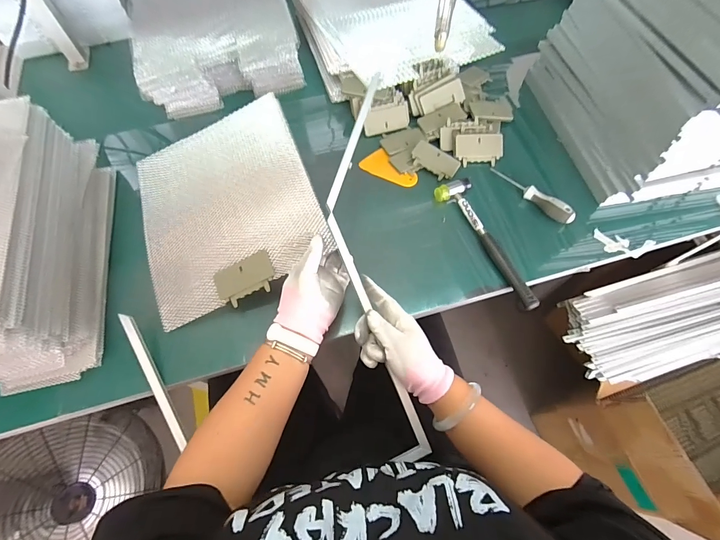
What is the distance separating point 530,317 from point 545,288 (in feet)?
0.38

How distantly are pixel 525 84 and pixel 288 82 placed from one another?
1.603 ft

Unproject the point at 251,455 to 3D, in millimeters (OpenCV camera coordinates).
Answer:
(-122, 207, 394)

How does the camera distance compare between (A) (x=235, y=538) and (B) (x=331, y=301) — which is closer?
(A) (x=235, y=538)

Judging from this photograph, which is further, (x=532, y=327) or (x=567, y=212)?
(x=532, y=327)

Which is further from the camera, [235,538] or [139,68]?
[139,68]

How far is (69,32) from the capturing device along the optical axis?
734 mm

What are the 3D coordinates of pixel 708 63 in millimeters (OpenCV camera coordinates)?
(386, -229, 391)

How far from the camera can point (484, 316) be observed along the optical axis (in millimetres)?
1217

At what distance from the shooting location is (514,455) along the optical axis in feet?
1.28

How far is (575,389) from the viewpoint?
1.07 m

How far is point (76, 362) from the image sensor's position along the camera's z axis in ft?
1.50

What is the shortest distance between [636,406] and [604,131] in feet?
1.80

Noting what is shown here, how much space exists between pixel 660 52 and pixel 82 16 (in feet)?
3.37

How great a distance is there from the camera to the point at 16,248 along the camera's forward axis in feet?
1.27

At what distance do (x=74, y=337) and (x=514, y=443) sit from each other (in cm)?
55.1

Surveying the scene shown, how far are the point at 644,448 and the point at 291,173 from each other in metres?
0.87

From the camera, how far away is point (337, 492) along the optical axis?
0.30 meters

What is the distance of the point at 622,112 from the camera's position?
52.0 centimetres

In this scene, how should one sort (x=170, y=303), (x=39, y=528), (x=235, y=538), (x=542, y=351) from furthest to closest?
(x=542, y=351) > (x=39, y=528) > (x=170, y=303) > (x=235, y=538)

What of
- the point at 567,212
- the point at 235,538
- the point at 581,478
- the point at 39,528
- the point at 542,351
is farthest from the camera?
the point at 542,351

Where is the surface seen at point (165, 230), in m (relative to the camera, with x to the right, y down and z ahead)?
(-0.302, -0.061, 0.546)

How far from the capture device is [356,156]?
67.6 centimetres
